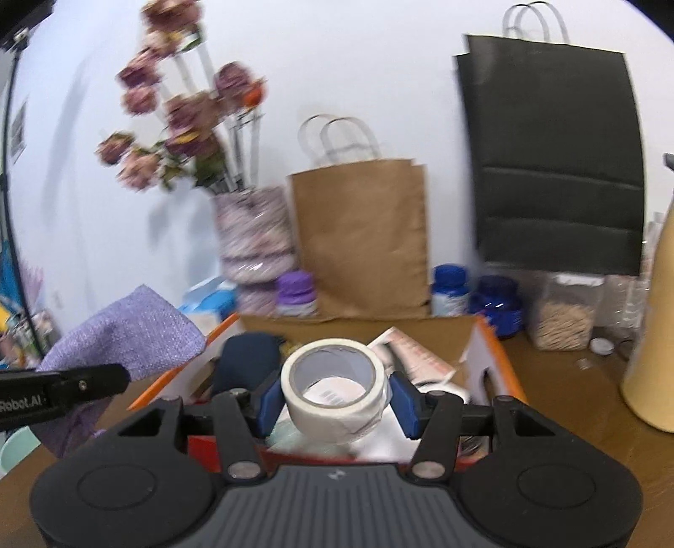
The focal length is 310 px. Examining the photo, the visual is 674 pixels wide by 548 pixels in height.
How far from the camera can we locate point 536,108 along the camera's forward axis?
0.277m

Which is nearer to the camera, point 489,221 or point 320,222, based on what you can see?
point 489,221

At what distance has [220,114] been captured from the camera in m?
0.348

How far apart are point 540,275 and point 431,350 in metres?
0.187

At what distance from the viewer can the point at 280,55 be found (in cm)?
43.3

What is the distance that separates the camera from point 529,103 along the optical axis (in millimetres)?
279

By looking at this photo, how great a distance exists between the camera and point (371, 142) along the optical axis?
46.0 cm

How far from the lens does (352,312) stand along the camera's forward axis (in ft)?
1.611

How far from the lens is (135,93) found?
13.83 inches

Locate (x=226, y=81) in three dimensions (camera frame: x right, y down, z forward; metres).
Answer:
(-0.141, -0.278, 0.302)

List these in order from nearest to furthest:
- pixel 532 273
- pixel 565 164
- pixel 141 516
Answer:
pixel 141 516 < pixel 565 164 < pixel 532 273

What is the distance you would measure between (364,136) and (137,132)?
0.592 metres

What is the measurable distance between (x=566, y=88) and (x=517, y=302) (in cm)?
32.3

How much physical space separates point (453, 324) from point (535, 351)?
15.2 centimetres

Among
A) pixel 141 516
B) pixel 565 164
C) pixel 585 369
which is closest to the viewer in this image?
pixel 141 516

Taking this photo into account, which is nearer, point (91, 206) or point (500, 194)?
point (500, 194)

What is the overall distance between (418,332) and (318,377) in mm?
254

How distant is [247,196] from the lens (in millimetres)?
429

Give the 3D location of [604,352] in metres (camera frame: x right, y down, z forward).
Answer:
(0.400, 0.072, 0.340)

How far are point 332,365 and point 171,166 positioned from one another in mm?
458

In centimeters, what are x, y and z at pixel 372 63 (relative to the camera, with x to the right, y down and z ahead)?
(5.6, -39.7, 40.2)

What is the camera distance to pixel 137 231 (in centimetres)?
70.0

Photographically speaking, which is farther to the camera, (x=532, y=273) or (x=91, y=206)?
(x=91, y=206)
